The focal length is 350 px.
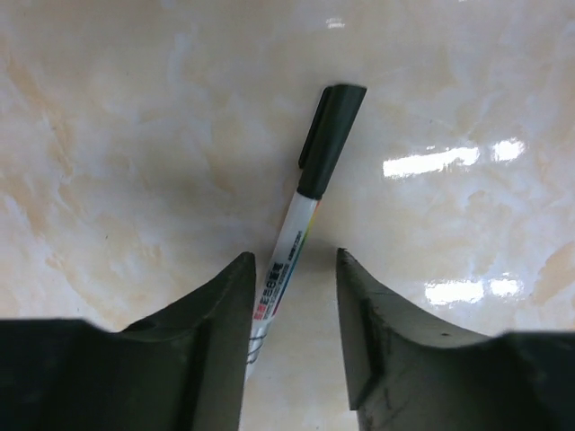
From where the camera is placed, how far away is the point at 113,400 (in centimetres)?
4.4

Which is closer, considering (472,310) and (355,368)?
(355,368)

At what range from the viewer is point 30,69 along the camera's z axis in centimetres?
13.8

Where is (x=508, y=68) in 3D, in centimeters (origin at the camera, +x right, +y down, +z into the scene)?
(7.7, -5.3, 12.4)

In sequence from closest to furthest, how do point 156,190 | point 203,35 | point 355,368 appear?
1. point 355,368
2. point 203,35
3. point 156,190

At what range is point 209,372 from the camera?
78 mm

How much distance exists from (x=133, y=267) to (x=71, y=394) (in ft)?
0.440

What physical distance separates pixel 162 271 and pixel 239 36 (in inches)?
4.15

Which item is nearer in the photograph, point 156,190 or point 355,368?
point 355,368

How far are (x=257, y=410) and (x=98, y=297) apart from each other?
0.099m

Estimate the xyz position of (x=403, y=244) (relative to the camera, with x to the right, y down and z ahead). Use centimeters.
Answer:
(4.7, 1.2, 14.7)

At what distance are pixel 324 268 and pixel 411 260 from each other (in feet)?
0.122

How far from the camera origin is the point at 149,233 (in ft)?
0.511

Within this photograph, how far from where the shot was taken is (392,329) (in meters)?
0.071

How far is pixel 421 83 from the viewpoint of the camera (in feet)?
0.419

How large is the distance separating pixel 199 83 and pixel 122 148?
43mm

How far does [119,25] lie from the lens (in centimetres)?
13.0

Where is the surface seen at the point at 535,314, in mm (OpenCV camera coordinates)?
(106, 43, 151)

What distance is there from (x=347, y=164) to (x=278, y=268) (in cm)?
5.0

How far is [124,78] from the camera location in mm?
136

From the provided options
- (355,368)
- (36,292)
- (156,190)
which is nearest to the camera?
(355,368)

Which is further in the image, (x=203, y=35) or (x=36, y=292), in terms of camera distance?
(x=36, y=292)

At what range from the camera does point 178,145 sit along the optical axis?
14.2 cm
